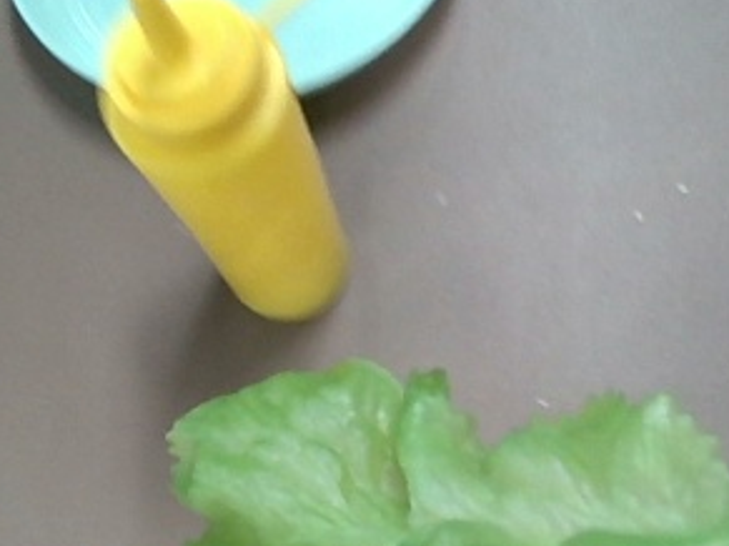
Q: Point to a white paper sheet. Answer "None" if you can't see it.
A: None
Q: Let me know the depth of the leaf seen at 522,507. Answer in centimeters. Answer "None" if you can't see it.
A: I'd estimate 18.9 centimeters.
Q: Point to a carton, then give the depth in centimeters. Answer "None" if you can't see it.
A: None
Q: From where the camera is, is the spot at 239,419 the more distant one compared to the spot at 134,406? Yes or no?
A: no
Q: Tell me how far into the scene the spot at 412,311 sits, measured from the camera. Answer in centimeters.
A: 36.0 centimeters, roughly.
